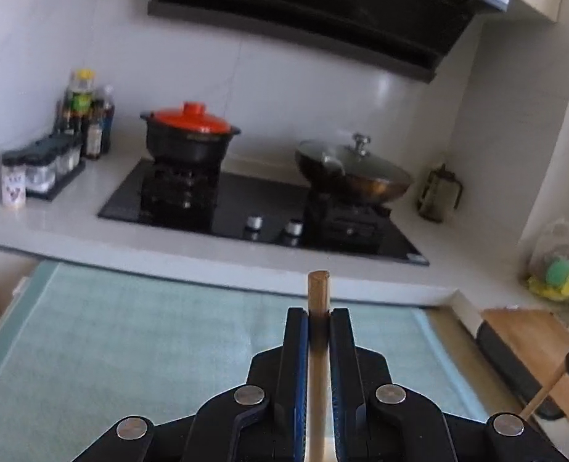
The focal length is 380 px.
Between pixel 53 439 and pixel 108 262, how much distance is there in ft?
1.202

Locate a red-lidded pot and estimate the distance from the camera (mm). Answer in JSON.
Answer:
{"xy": [190, 136], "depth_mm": 809}

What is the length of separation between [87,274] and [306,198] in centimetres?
65.8

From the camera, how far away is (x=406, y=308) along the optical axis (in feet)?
2.544

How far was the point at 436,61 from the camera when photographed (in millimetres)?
1025

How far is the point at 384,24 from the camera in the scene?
0.932m

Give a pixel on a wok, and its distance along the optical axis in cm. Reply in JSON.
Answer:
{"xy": [354, 176], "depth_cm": 83.9}

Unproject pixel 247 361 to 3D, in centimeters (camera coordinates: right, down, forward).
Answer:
(-5.8, 19.6, 55.1)

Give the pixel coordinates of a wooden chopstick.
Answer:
(315, 424)

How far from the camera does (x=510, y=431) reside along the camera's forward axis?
0.061 metres

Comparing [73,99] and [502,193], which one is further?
[502,193]

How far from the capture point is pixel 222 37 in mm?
1029

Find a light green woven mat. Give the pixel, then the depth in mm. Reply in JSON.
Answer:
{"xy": [120, 326], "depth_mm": 541}

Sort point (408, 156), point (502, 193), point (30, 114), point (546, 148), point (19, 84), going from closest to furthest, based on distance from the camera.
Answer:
point (19, 84), point (30, 114), point (546, 148), point (502, 193), point (408, 156)

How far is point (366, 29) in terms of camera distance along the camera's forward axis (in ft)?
3.117

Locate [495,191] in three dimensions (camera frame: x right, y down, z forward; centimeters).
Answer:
(61.8, -11.4, 99.4)

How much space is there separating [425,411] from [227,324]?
56.9 centimetres

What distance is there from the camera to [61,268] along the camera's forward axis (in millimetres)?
616

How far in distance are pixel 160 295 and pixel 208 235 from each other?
0.174m

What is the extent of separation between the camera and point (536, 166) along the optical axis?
0.842 m

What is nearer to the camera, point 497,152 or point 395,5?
point 395,5
